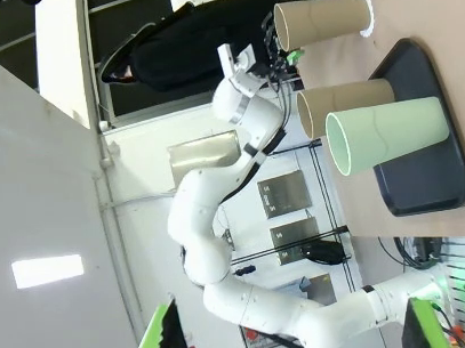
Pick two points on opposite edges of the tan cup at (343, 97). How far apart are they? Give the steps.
Real size ≈ 15.8 cm
Opposite edges: (301, 118), (382, 79)
Size in pixels = √((382 − 301)² + (118 − 79)²) = 90 px
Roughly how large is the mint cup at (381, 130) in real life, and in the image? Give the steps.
Real size ≈ 16.6 cm
Opposite edges: (330, 147), (442, 111)
Size in pixels = √((442 − 330)² + (147 − 111)²) = 118 px
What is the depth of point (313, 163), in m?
4.36
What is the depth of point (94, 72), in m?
4.12
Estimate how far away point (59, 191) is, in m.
2.96
